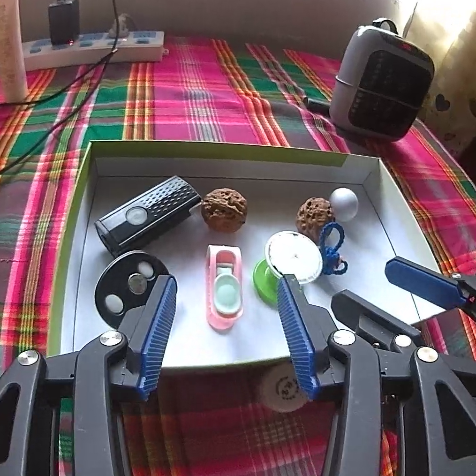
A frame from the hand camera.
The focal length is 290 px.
If you scatter-plot the objects' pixel coordinates on matplotlib's default y-up axes without inverting them, which of the power strip at (138,45) or the black remote at (146,216) is plotted higher? The black remote
To centre the black remote at (146,216) in the shot, which way should the camera pan, right or left? Left
Between saying the black remote at (146,216) is on the photo's right and saying it is on the photo's left, which is the mistake, the first or the second? The first
Does the power strip at (138,45) appear somewhere other than left of the photo's centre? No
Under the rule 'ignore the black remote at (146,216) unless it is the farther of it and the power strip at (138,45) from the lens', is the black remote at (146,216) ignored? Yes
